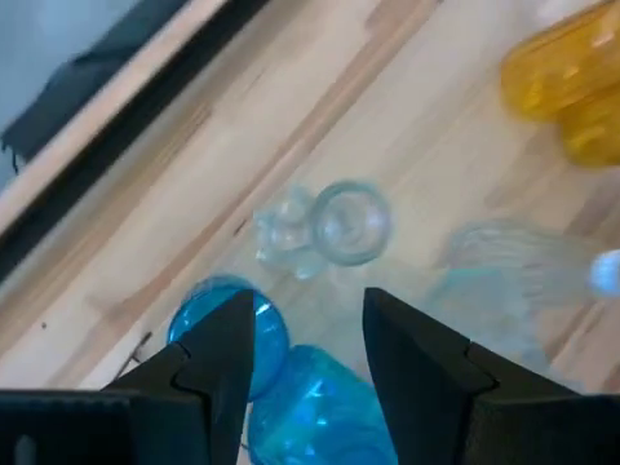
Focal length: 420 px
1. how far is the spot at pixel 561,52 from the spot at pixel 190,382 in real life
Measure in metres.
roughly 0.323 metres
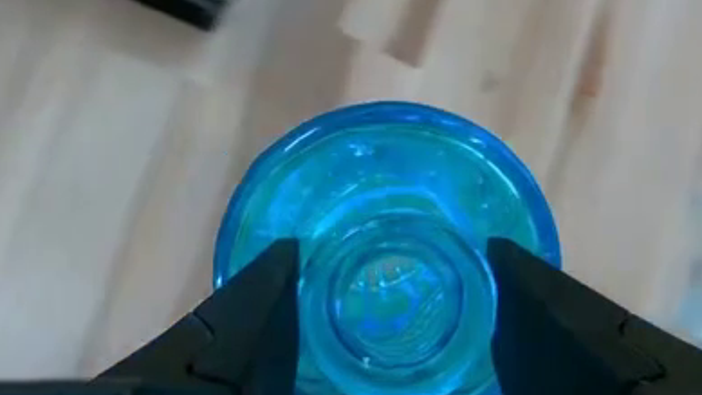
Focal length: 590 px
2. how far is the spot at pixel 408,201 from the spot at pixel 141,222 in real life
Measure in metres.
roughly 0.163 metres
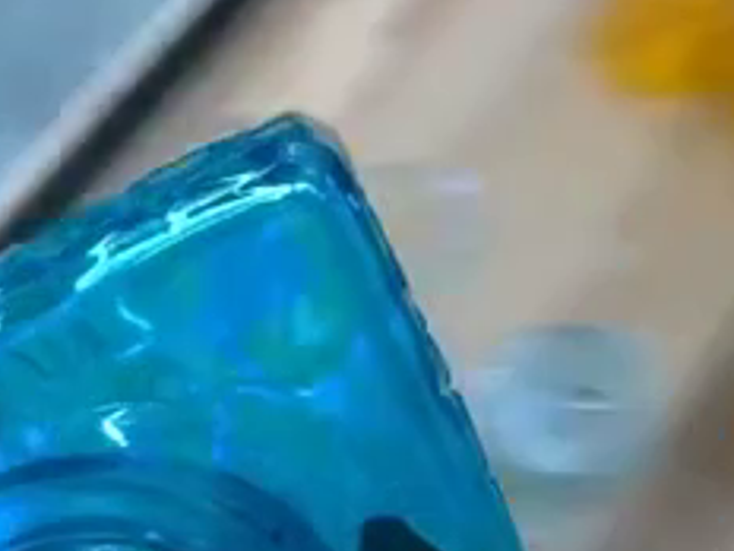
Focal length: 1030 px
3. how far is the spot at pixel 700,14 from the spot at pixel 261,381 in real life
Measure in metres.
roughly 0.414 metres
